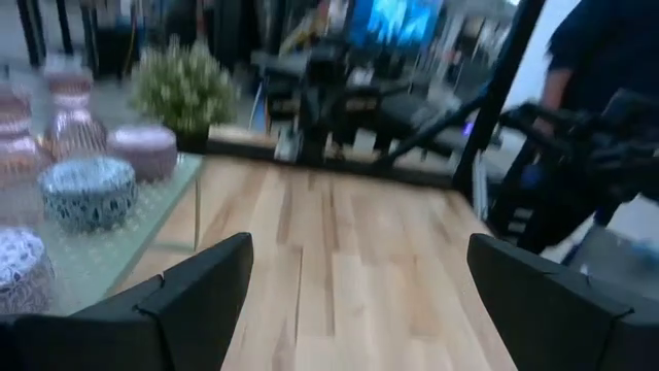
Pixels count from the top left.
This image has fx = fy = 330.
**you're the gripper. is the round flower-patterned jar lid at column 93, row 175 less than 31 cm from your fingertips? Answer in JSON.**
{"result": true}

